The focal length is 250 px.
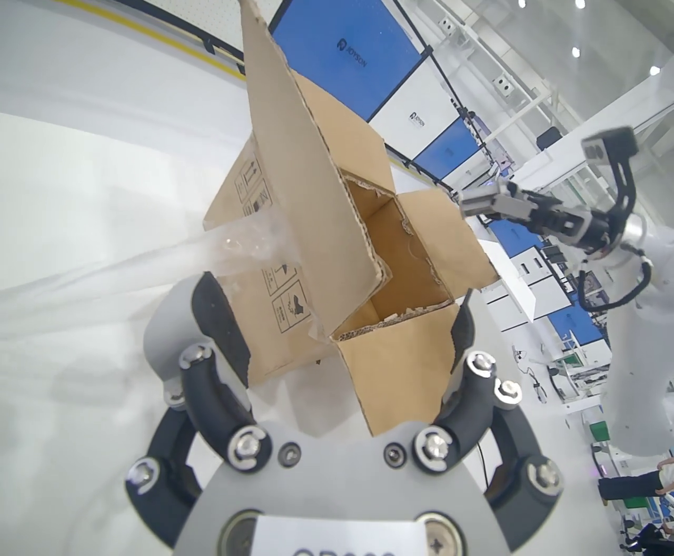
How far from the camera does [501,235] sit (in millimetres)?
5081

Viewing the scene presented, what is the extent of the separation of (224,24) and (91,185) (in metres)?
2.152

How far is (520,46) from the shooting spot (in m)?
4.376

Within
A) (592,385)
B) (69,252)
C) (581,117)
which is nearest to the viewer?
(69,252)

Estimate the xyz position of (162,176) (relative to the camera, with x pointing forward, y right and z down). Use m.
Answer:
(0.348, -0.256, -0.146)

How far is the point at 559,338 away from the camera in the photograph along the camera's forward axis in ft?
13.131

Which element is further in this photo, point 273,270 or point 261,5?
point 261,5

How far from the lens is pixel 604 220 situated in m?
0.294

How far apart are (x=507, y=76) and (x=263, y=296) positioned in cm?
671.6

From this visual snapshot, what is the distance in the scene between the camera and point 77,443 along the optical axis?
0.599ft

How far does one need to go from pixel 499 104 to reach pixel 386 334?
6.588 metres

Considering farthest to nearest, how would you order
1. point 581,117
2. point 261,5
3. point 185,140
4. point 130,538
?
point 581,117 > point 261,5 > point 185,140 > point 130,538

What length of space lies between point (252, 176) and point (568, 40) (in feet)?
22.506

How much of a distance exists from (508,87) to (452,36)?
147.2 centimetres

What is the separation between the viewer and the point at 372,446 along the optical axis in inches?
2.30

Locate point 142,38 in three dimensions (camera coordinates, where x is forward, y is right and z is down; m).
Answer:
(1.361, -1.201, -1.445)

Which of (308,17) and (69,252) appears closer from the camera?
(69,252)

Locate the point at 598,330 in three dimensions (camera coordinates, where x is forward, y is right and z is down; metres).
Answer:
(3.626, 3.980, 0.808)

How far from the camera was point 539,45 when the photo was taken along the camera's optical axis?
4195 mm

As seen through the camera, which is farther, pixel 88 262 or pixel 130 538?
pixel 88 262

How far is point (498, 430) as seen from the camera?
7.7cm

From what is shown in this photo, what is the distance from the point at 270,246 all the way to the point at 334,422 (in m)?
0.272

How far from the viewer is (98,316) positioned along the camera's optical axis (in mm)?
232
